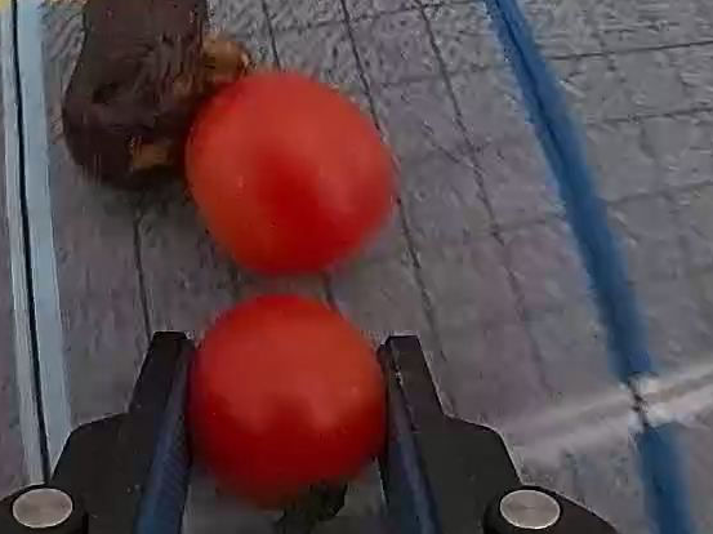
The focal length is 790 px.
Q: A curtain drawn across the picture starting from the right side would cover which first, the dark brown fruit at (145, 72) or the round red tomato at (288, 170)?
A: the round red tomato
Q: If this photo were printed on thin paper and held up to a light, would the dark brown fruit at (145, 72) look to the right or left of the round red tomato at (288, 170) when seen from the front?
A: left
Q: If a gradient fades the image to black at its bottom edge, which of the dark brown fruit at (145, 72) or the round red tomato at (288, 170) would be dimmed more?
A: the round red tomato
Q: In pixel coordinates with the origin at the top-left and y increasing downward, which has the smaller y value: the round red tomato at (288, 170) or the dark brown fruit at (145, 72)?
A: the dark brown fruit
